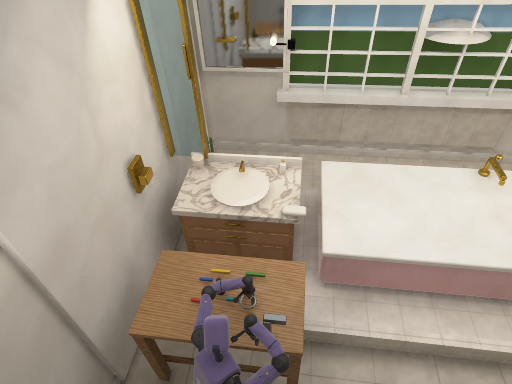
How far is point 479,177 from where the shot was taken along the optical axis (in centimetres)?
299.2

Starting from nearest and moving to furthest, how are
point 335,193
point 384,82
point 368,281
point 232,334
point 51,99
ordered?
1. point 51,99
2. point 232,334
3. point 368,281
4. point 335,193
5. point 384,82

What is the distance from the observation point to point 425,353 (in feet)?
8.343

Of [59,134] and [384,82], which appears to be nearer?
[59,134]

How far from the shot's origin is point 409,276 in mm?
2549

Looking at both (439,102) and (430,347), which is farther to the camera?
(439,102)

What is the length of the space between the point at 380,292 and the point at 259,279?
44.16 inches

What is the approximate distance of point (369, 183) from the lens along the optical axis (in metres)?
2.985

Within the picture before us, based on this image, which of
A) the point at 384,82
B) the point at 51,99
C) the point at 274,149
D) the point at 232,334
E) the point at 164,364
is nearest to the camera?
the point at 51,99

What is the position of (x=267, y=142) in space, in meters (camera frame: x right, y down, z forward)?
(0.151, -0.650, 4.457)

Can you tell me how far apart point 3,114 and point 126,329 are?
1723 mm

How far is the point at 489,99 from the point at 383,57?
117.3 cm

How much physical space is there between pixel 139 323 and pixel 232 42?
9.209 ft

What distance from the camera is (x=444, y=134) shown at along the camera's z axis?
3996 mm

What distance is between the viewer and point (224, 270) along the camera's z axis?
2209 millimetres

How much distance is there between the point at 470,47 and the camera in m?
3.513

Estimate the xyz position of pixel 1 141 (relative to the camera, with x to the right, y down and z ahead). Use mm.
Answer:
(-998, -198, 1331)

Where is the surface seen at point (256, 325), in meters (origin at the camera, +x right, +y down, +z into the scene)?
(0.002, 0.617, 1.567)

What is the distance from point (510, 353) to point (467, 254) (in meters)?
0.719

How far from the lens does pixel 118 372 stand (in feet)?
7.828

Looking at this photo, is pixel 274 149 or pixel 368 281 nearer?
pixel 368 281

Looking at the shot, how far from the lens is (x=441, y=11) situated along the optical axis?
332.6 centimetres

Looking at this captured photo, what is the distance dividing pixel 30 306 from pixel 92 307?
452 mm
